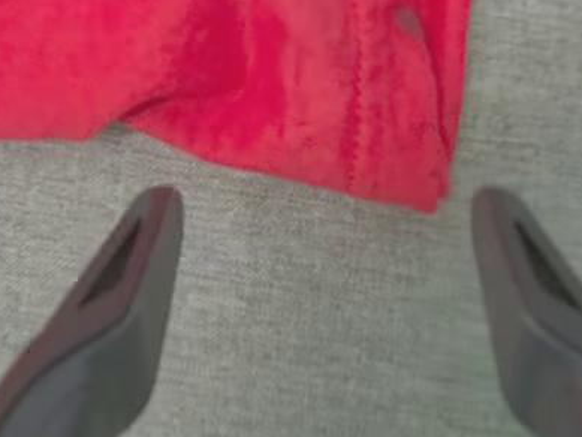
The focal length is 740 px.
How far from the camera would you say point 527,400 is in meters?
0.085

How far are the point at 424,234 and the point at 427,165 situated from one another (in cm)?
1.8

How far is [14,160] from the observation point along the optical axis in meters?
0.156

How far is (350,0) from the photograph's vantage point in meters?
0.135

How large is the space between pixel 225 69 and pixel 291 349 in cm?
5.9

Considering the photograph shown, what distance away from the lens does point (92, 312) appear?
3.30 inches

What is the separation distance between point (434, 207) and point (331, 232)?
0.076 feet

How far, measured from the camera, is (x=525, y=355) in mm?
84

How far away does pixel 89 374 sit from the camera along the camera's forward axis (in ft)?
0.254

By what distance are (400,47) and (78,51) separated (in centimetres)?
6.5

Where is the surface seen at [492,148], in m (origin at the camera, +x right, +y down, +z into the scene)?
(0.041, -0.014, 0.147)

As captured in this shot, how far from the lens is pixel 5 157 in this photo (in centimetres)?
15.7

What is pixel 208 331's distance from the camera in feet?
0.511

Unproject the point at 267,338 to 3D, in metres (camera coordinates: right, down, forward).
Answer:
(-0.005, 0.025, 0.155)

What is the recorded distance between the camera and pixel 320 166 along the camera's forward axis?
0.446 feet

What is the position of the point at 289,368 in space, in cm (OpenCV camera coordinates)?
(0.0, 3.1, 15.5)
